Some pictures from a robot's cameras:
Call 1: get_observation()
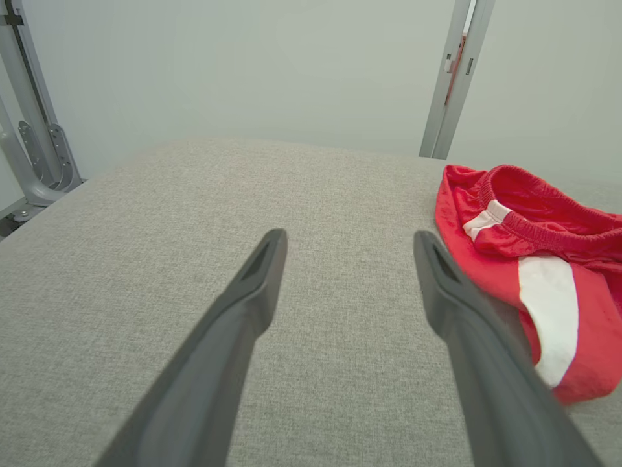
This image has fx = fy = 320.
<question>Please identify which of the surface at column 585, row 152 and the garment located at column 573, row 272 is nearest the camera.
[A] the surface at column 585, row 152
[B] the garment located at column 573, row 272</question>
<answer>[B] the garment located at column 573, row 272</answer>
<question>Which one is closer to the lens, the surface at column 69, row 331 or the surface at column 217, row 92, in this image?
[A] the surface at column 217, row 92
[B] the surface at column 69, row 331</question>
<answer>[B] the surface at column 69, row 331</answer>
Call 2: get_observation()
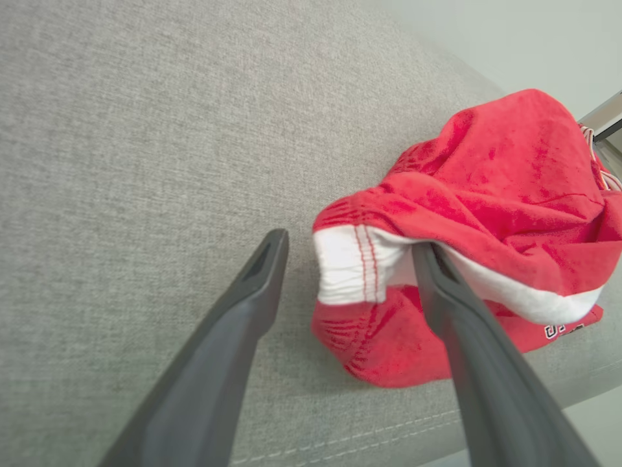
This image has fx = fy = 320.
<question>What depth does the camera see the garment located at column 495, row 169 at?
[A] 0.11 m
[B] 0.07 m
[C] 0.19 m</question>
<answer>[C] 0.19 m</answer>
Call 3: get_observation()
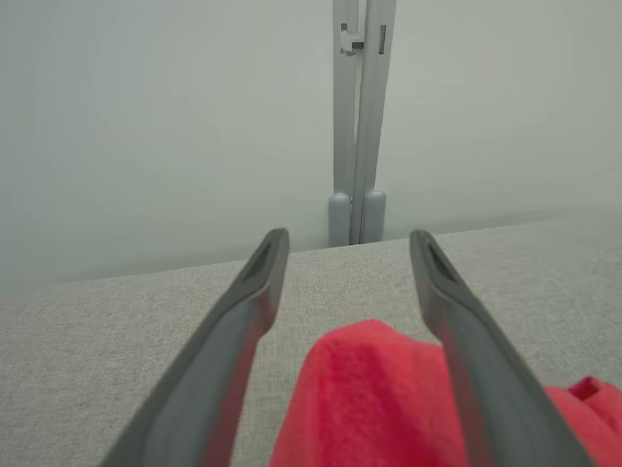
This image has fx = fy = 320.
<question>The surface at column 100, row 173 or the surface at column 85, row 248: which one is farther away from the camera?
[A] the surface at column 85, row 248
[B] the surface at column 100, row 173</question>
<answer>[A] the surface at column 85, row 248</answer>
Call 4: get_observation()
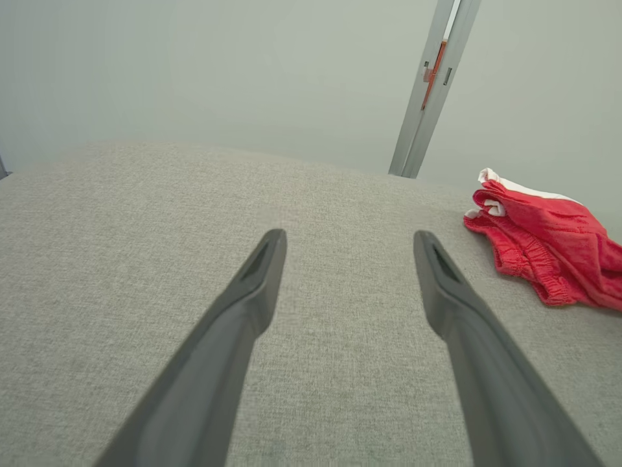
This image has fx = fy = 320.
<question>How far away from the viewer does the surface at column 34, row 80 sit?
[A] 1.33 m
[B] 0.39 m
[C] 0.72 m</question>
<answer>[C] 0.72 m</answer>
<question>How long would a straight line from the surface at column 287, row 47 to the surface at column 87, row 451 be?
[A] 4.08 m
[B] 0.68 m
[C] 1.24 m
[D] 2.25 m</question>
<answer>[B] 0.68 m</answer>
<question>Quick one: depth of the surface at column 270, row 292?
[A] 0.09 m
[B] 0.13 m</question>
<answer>[A] 0.09 m</answer>
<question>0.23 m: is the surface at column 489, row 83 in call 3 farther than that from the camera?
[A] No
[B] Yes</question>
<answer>[B] Yes</answer>
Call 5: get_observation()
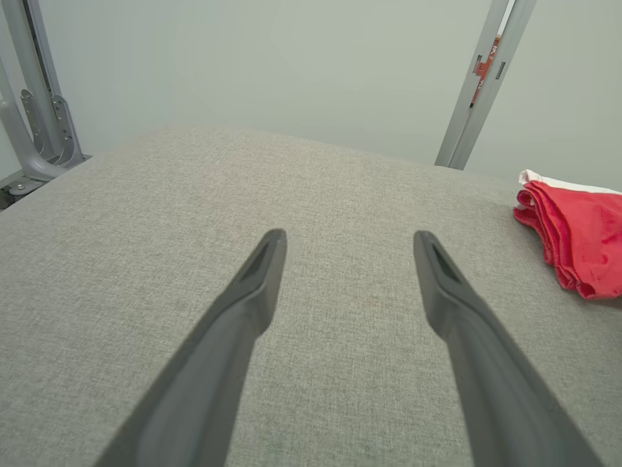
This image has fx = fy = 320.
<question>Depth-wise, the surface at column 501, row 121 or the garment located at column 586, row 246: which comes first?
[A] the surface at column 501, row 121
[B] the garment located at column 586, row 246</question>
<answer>[B] the garment located at column 586, row 246</answer>
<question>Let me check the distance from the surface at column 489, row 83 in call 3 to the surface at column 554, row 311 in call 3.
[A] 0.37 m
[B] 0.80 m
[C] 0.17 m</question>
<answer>[A] 0.37 m</answer>
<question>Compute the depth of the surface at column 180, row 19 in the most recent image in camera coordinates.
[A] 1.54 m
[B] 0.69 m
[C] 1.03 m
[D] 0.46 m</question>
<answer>[B] 0.69 m</answer>
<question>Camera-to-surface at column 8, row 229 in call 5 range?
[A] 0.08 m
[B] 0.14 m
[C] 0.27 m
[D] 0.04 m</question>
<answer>[C] 0.27 m</answer>
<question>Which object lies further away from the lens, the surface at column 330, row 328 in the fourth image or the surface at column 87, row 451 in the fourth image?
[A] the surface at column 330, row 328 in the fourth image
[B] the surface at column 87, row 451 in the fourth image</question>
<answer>[A] the surface at column 330, row 328 in the fourth image</answer>
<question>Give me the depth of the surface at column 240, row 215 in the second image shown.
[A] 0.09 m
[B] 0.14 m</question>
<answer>[B] 0.14 m</answer>
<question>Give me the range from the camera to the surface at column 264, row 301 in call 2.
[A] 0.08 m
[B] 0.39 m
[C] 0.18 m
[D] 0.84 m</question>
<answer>[A] 0.08 m</answer>
